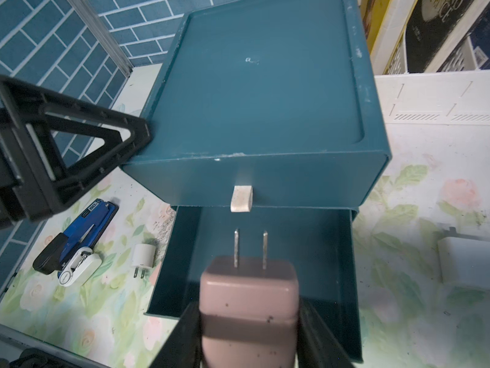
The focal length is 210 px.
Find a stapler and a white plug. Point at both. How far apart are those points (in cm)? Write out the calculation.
Stapler: pixel (67, 256), depth ~ 38.5 cm
White plug: pixel (143, 251), depth ~ 35.2 cm
Difference in the image plane ~ 15.9 cm
Depth difference = 38.5 - 35.2 = 3.3 cm
Distance = sqrt(difference in the image plane**2 + depth difference**2) = sqrt(15.9**2 + 3.3**2) = 16.2 cm
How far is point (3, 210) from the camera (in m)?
0.109
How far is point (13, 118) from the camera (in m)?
0.104
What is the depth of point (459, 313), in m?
0.245
